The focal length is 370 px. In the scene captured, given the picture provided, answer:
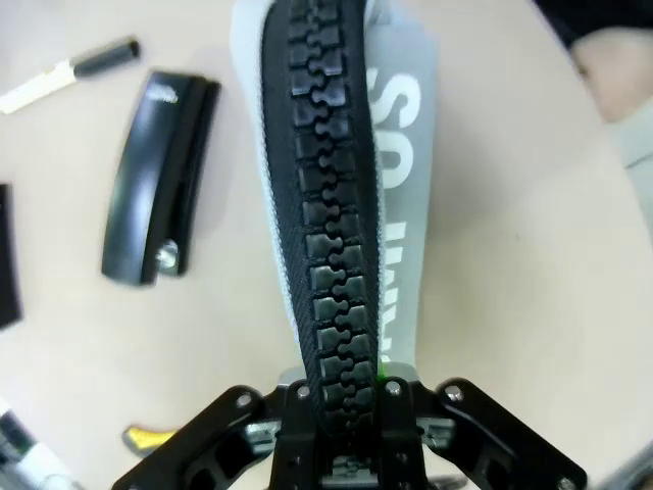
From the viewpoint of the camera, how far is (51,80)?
0.644ft

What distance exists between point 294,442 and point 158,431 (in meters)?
0.244

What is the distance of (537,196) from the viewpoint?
19.7cm

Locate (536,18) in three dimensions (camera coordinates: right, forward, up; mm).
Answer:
(128, 170, 143)

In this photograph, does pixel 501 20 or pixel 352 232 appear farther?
pixel 501 20

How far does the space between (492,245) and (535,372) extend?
0.338ft

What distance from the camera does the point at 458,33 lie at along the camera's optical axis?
177 mm

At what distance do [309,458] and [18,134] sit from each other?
30.4 centimetres

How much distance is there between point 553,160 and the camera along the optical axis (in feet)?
0.627

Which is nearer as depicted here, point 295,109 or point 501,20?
point 295,109

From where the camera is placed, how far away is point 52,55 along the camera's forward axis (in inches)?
7.54

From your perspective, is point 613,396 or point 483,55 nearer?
point 483,55

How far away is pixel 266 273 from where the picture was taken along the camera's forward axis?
0.221 m

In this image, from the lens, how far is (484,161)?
19.5 cm

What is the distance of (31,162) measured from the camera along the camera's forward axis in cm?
21.4

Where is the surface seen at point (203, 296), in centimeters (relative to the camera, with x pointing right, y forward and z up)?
(-7.9, 22.8, -2.8)

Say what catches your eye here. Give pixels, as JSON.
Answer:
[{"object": "pouch", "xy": [393, 184]}]

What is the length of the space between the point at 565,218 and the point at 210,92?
225 mm
